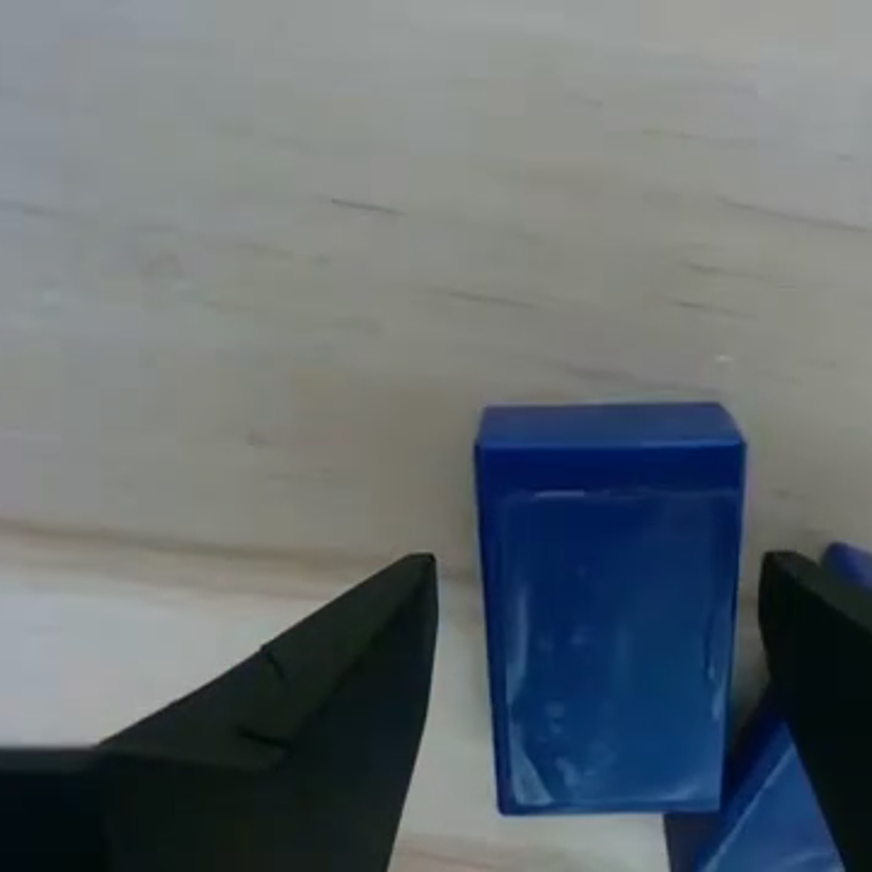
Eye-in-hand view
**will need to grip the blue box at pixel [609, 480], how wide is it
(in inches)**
1.3

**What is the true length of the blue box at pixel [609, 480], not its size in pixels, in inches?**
2.3

